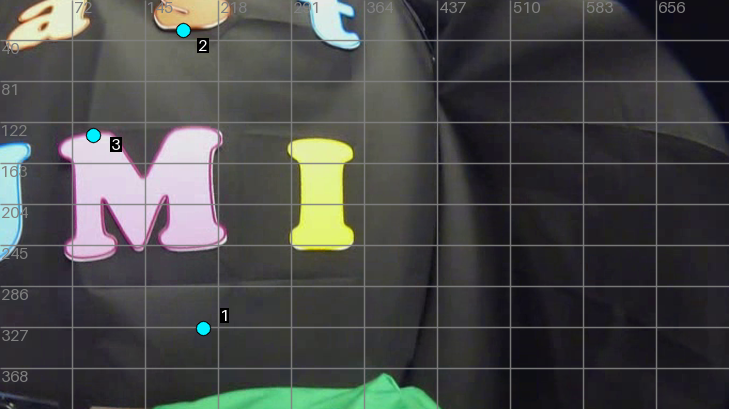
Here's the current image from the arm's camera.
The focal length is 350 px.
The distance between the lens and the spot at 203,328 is 0.65 metres.
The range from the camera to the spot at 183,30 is 0.69 metres.
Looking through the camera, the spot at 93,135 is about 0.57 metres away.
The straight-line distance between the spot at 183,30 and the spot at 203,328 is 0.83 metres.
